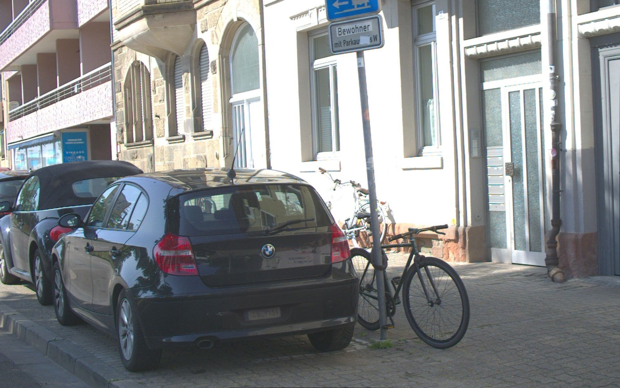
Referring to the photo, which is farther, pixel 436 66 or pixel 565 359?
pixel 436 66

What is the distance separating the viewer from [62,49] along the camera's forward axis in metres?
40.3

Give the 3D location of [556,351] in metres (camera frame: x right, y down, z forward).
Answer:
(1.78, 1.14, 7.92)

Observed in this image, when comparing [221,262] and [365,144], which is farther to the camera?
[365,144]

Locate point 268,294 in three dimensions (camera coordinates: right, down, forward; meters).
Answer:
(-0.26, 0.70, 7.48)

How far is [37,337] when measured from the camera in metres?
10.2

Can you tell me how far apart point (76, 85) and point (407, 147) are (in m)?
24.4

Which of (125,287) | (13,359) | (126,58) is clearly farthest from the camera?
(126,58)

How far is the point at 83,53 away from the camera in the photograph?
37165 millimetres

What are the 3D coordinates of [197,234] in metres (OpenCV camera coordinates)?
(-0.74, 0.30, 7.45)

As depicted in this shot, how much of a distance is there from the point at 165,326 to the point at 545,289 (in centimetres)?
488

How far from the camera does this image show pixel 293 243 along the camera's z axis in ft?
24.9

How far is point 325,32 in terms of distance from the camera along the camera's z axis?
1718cm

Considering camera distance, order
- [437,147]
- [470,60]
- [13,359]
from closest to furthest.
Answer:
[13,359], [470,60], [437,147]

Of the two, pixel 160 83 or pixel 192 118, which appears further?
pixel 160 83

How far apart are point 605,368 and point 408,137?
7.56m

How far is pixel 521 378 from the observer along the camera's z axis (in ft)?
23.9

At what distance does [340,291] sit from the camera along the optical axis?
303 inches

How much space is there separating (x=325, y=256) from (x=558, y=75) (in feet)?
15.9

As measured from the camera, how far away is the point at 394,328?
8.65 meters

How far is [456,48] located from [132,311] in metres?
6.74

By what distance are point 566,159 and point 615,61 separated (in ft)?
3.61

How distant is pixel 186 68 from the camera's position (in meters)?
24.1
